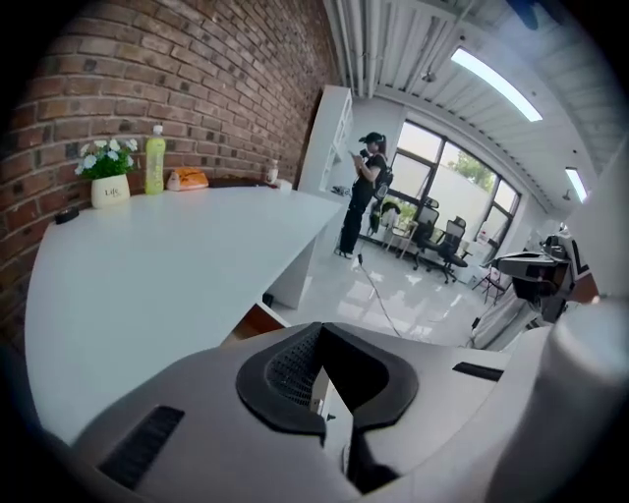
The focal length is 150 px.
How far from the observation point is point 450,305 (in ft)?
5.00

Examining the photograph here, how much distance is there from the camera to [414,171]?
2.43 m

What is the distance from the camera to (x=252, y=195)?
565 millimetres

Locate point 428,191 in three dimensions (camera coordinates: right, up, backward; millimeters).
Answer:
(2167, 1191, -2459)

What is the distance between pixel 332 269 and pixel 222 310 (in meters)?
1.54

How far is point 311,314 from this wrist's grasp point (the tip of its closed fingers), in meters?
1.00

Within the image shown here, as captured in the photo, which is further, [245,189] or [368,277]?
[368,277]

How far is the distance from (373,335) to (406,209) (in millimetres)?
3323

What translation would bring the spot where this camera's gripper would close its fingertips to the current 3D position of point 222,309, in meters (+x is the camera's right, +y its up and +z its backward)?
(-0.096, -0.001, -0.007)

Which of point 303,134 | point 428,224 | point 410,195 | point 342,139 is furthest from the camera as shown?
point 410,195

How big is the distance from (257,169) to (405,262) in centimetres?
255.8

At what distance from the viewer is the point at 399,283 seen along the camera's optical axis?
1722 millimetres

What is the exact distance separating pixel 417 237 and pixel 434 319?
153.3 cm

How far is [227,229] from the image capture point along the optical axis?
256mm

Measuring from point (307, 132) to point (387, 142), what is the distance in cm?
164.7

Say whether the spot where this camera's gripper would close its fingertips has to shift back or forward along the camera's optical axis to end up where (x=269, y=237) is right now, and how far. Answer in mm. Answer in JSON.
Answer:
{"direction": "forward", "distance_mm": 166}

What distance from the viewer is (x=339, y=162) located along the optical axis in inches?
86.61

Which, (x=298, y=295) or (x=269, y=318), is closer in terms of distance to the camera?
(x=269, y=318)

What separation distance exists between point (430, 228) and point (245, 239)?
9.996 feet

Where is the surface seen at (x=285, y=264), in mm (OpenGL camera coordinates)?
(-49, -21, -214)

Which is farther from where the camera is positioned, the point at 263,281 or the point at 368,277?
the point at 368,277

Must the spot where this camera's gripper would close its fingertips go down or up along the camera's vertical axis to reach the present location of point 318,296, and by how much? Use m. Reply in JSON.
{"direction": "down", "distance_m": 0.327}

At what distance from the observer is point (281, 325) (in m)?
0.29

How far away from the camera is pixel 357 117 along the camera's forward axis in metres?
2.03

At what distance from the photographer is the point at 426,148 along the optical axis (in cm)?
219.0

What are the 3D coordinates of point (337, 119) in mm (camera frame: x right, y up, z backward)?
(184, 1313, -1192)

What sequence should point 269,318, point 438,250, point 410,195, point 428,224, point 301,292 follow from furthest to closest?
point 410,195, point 428,224, point 438,250, point 301,292, point 269,318
